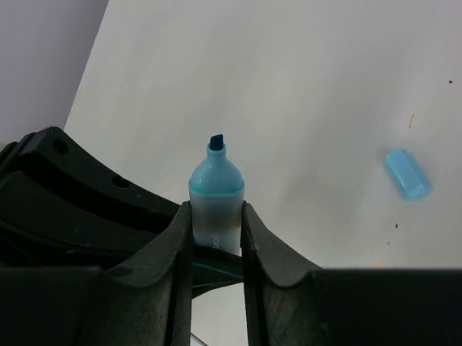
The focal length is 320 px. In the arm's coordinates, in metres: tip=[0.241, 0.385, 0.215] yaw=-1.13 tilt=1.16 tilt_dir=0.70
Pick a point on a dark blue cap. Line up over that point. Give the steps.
Dark blue cap: at (217, 141)
Spot straight below the gripper: (218, 211)
Gap right in the picture ~ 0.014 m
Gap up in the picture ~ 0.025 m
Picture right, in the arm's axes = (cos(yaw), sin(yaw)) = (cos(-1.13), sin(-1.13)) = (0.427, -0.904)
Picture up, in the arm's axes = (-sin(yaw), cos(yaw)) = (0.904, 0.427)
Move = gap right * picture right + gap up * picture up = 0.014 * (0.427, -0.904) + 0.025 * (0.904, 0.427) = (0.029, -0.002) m
Goal = tip + move = (0.241, 0.385) + (0.029, -0.002) = (0.270, 0.383) m
Length of the move = sqrt(0.029**2 + (-0.002)**2) = 0.029 m
Lined up already (within 0.02 m)? 0.029 >= 0.02, so no
